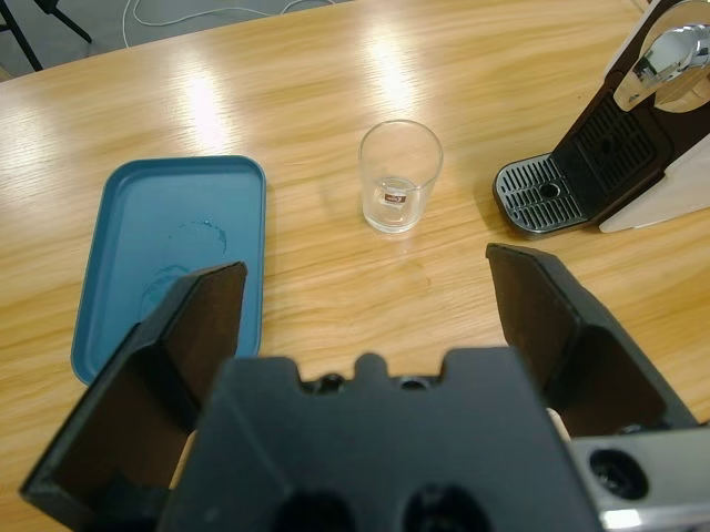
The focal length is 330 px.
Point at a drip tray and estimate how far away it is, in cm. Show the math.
Position in the image: (536, 200)
Endpoints: (514, 162), (554, 231)
Apparent size = √((554 − 514)² + (231 − 162)²) = 80 px
Physical size ≈ 8.3 cm
Distance = focal length × physical size ÷ apparent size = 330 × 8.3 ÷ 80 = 34.2 cm
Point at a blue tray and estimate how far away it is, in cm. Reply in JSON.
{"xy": [175, 216], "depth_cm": 34.6}
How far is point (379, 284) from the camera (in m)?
0.328
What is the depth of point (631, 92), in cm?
20.9
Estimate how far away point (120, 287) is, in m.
0.323
